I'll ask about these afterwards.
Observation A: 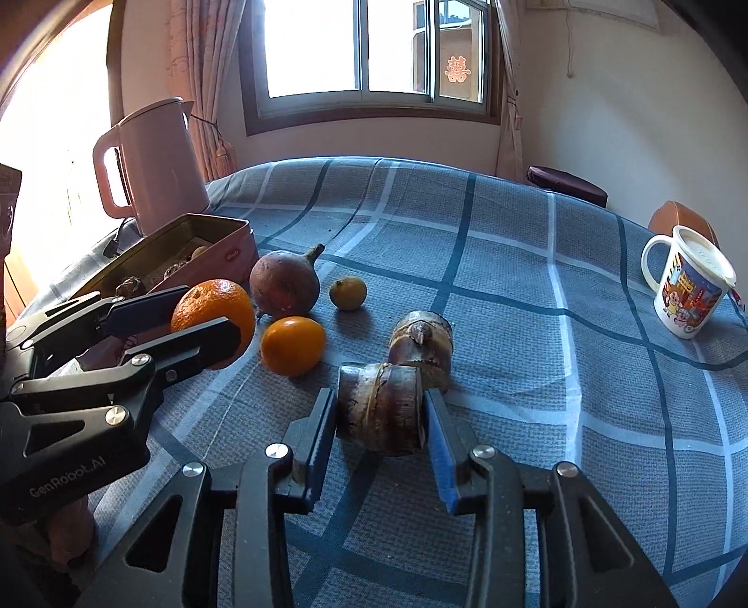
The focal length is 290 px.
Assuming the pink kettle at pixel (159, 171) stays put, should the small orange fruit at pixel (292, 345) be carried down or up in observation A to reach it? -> Up.
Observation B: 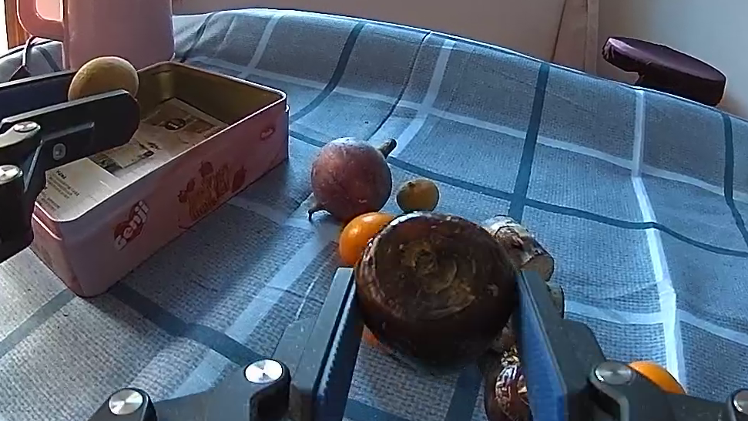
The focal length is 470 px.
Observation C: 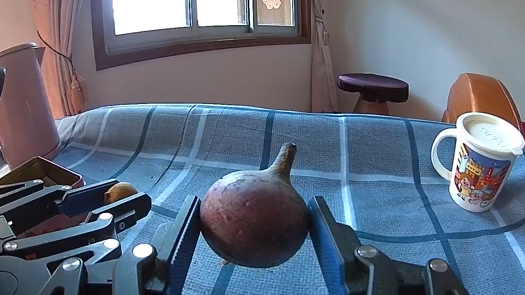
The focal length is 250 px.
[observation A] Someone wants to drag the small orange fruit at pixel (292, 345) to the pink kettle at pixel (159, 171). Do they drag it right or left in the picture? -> Left.
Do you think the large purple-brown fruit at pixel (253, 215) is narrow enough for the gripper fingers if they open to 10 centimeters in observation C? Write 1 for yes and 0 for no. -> 1
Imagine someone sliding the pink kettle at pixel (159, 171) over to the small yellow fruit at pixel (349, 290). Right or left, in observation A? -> Right.
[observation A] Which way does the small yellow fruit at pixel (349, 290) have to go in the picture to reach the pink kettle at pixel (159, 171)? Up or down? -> Up.
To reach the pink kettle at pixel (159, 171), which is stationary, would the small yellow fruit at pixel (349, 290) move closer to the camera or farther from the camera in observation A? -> Farther.
